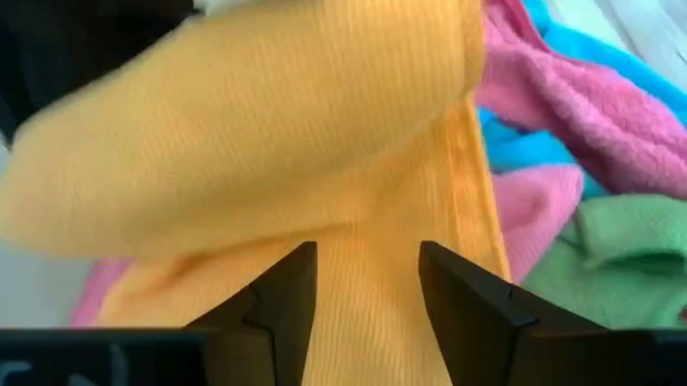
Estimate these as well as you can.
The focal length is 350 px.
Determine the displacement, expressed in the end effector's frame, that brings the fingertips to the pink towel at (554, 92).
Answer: Right by 10.1 cm, up by 4.3 cm and forward by 9.2 cm.
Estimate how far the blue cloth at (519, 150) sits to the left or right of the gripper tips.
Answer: Right by 7.7 cm.
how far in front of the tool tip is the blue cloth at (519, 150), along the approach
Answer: 7.1 cm.
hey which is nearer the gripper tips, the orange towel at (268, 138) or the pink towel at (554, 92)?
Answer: The orange towel.
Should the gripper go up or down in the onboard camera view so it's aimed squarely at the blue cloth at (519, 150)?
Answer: Up.
